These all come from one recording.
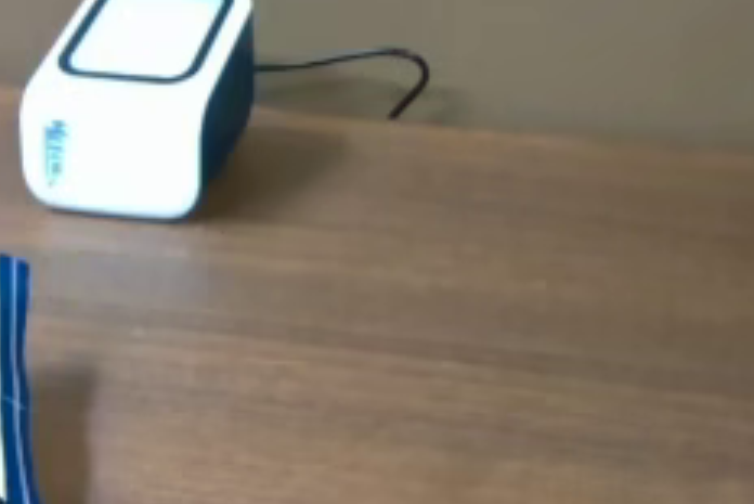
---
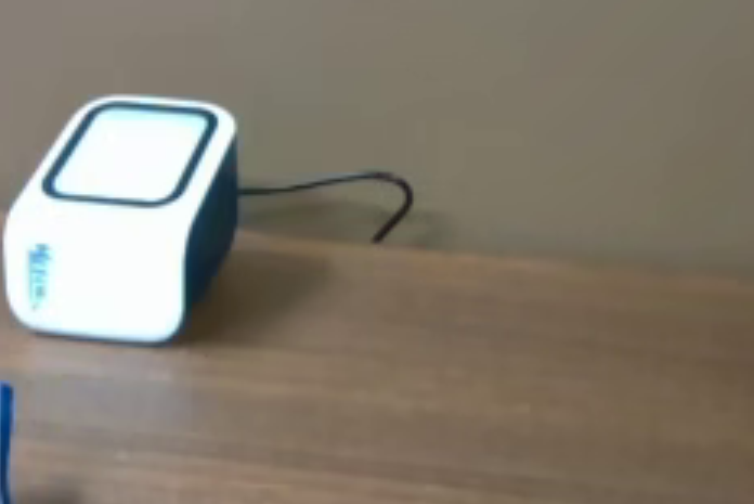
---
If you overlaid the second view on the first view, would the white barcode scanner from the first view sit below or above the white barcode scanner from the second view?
above
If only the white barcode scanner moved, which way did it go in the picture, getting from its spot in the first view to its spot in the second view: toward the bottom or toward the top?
toward the bottom
